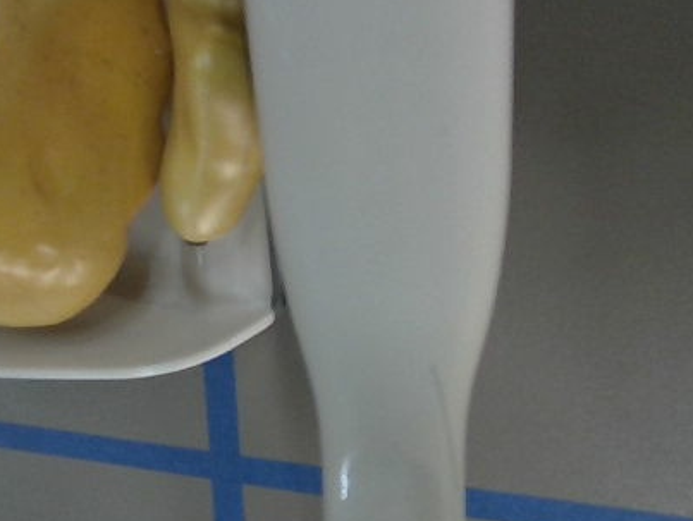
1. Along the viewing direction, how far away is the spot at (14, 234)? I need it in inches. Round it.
7 in
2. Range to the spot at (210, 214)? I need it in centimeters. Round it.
17 cm
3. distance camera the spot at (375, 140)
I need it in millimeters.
122 mm
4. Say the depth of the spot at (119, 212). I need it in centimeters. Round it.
18 cm
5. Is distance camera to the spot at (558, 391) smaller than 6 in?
Nope
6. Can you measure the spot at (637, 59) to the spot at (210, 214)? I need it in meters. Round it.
0.10 m
